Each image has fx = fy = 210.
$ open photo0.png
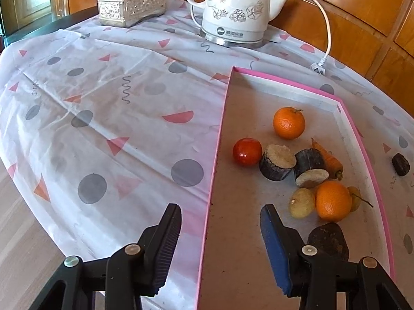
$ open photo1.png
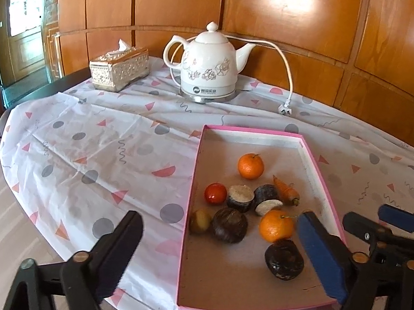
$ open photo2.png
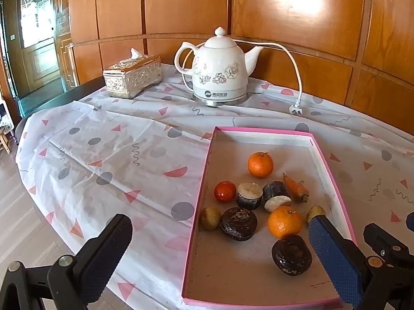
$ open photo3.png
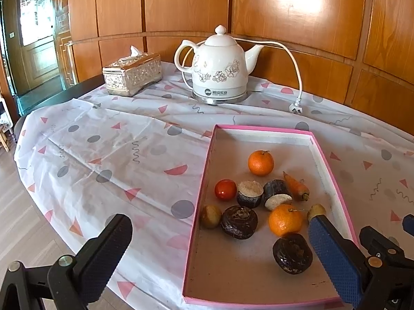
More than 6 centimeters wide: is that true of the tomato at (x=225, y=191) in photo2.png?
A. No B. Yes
A

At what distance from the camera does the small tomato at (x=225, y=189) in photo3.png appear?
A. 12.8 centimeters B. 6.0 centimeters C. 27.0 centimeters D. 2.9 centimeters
C

